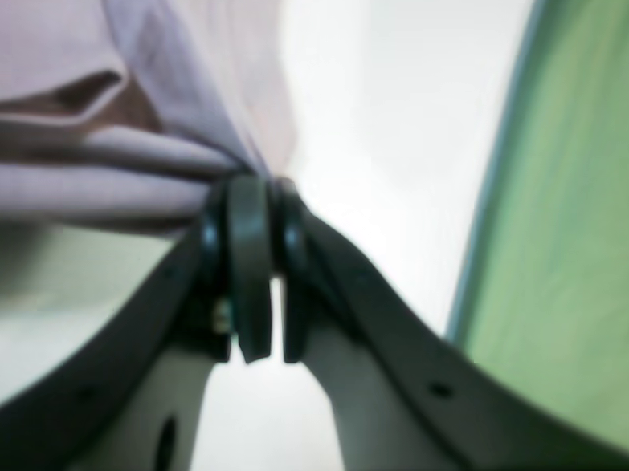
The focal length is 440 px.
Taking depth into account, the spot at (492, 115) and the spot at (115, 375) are 0.230 meters apart.
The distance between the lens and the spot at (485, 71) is 0.233 meters.
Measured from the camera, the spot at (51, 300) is 0.142 meters away.
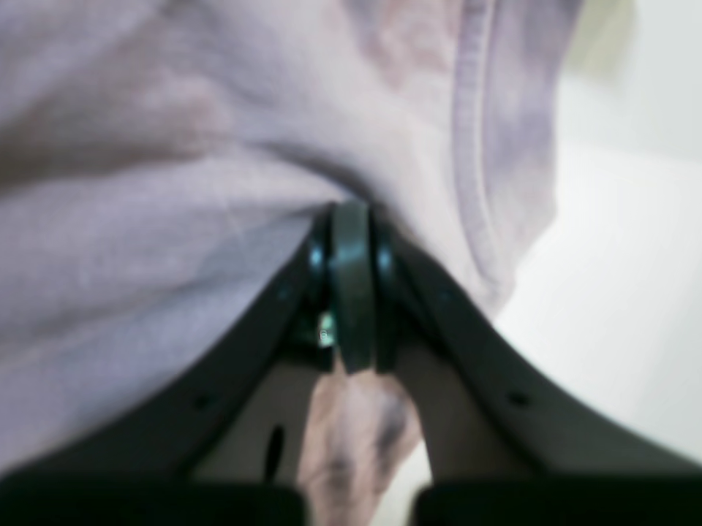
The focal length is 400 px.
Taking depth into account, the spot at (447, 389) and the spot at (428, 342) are 0.010 meters apart.
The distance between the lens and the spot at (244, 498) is 0.038 meters.
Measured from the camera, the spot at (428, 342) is 0.076 meters away.
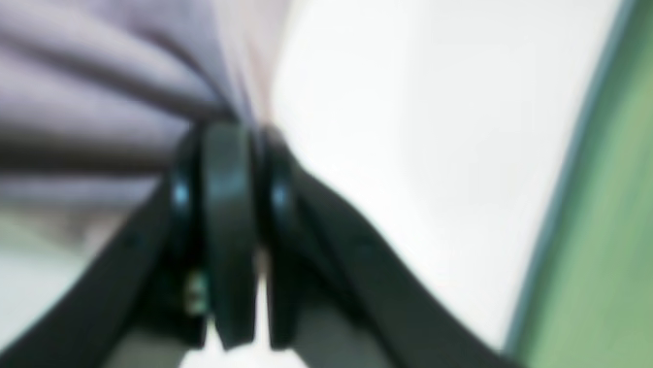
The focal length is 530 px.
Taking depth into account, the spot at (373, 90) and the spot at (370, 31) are 0.021 meters apart.
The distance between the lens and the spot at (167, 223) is 0.088 meters.
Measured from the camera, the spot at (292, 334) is 0.102 meters away.
